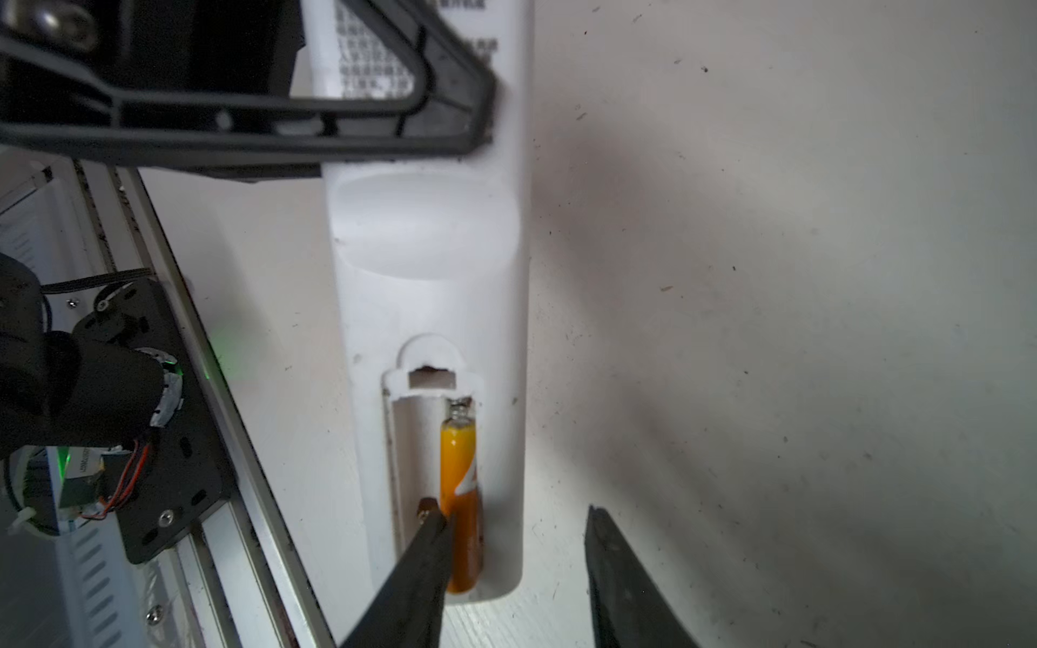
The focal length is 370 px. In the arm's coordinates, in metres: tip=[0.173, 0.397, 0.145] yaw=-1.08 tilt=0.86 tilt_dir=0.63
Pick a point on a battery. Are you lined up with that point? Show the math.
Battery: pixel (459, 487)
Where the gripper would land if lowered straight down: (519, 521)
Gap right in the picture ≈ -0.015 m
Gap up in the picture ≈ 0.009 m
Picture right, in the arm's axes = (cos(yaw), sin(yaw)) = (cos(-1.08), sin(-1.08)) = (0.471, -0.882)
Picture up, in the arm's axes = (-sin(yaw), cos(yaw)) = (0.882, 0.471)
Move = gap right * picture right + gap up * picture up = -0.015 * (0.471, -0.882) + 0.009 * (0.882, 0.471) = (0.001, 0.017) m
Goal = tip + move = (0.173, 0.397) + (0.001, 0.017) = (0.174, 0.414) m
Distance to move = sqrt(0.001^2 + 0.017^2) = 0.017 m
Lined up (within 0.02 m)? 0.017 < 0.02, so yes
